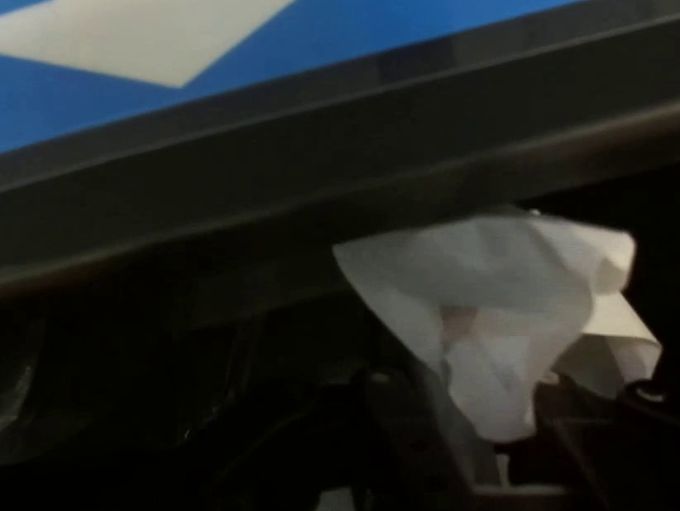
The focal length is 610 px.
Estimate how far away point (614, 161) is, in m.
0.101
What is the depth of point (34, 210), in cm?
10.5
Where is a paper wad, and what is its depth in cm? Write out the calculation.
Position in the image: (500, 296)
Opposite edges: (476, 216), (531, 435)
Span in pixels = √((531 - 476)² + (435 - 216)²) = 226 px
True span ≈ 4.4 cm
Distance = focal length × true span / span in pixels = 610 × 4.4 / 226 = 11.9 cm
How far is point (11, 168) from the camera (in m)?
0.108
